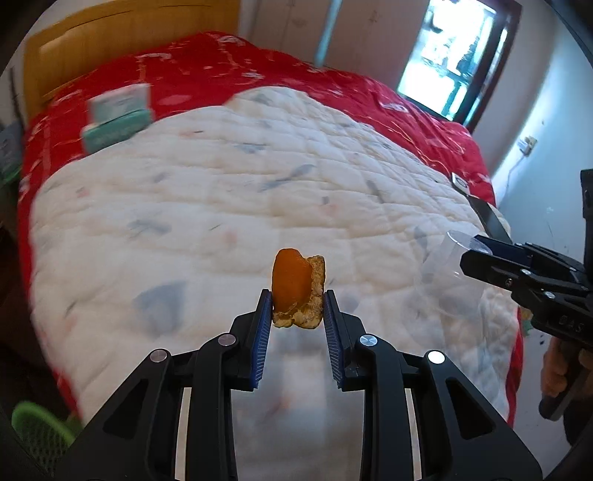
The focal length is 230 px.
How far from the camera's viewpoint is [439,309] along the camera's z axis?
0.205 metres

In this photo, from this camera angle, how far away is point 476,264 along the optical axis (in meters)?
0.117

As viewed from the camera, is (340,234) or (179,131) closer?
(340,234)

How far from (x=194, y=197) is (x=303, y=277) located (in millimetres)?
189

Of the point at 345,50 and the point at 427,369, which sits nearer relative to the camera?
the point at 427,369

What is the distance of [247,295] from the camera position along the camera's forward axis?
0.182 metres

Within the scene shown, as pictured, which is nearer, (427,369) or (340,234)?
(427,369)

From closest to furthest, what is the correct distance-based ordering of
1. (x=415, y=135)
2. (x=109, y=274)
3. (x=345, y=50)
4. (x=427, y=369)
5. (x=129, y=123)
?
1. (x=427, y=369)
2. (x=109, y=274)
3. (x=129, y=123)
4. (x=415, y=135)
5. (x=345, y=50)

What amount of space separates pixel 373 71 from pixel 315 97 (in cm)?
116.5

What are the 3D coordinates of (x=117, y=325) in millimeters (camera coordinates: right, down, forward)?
(-136, 65, 122)

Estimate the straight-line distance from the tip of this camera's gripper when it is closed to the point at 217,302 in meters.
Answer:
0.075

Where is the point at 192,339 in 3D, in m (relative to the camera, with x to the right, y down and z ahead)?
(-0.075, 0.072, 0.139)

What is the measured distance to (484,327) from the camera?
0.654ft

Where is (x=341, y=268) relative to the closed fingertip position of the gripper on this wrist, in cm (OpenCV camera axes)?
(4.4, -0.5, 9.7)

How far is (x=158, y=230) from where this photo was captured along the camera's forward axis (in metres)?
0.197

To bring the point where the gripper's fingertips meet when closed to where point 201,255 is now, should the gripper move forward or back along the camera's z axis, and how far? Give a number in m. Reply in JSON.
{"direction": "forward", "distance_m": 0.065}

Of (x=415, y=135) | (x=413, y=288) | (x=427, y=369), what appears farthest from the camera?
(x=415, y=135)

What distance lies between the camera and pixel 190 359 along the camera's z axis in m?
0.069

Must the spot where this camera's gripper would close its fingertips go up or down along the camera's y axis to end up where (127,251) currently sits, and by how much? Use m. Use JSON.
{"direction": "up", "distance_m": 0.023}

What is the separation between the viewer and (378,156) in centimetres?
43.6

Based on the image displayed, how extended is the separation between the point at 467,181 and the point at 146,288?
2.446 ft

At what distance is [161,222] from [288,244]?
0.136 metres

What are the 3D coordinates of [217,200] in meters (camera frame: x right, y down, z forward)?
(-0.094, -0.045, 0.253)

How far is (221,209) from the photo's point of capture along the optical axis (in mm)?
244

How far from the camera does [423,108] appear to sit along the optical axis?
1.755 m

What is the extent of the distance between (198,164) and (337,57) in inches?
73.80

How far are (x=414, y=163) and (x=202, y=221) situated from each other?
482mm
